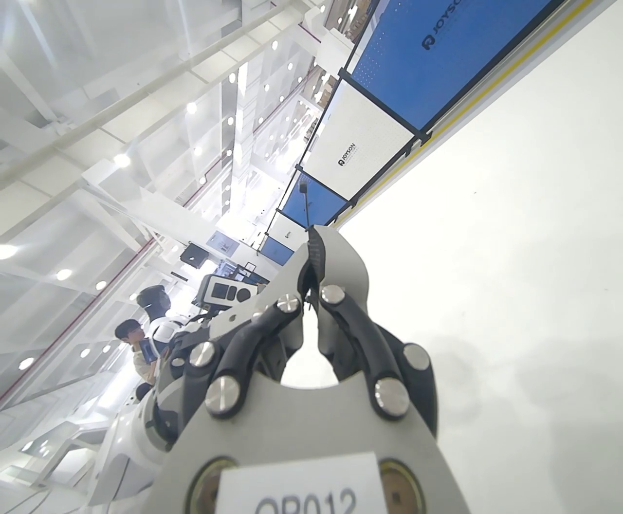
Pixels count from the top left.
(1) What's the camera's distance to pixel (377,274)? No need to be exact.
Solution: 40 centimeters
(2) What's the camera depth reading for pixel (450,264)? No need to be exact.
Solution: 26 centimeters
(3) Work out how far pixel (480,278) is from the camera's viewpoint. No need to be exact.
Solution: 22 centimeters
(4) Is pixel (187,81) less than 700 centimeters away from where the picture was taken?
Solution: Yes
(5) Please report the distance between the lens and pixel (374,287). No need to be exact.
Solution: 39 centimeters
(6) how far is pixel (480,278) from pixel (374,287) in real life
No need to be exact.
Solution: 19 centimeters
(7) Do you think pixel (578,74) or pixel (526,86) is closer to the camera?
Solution: Pixel (578,74)
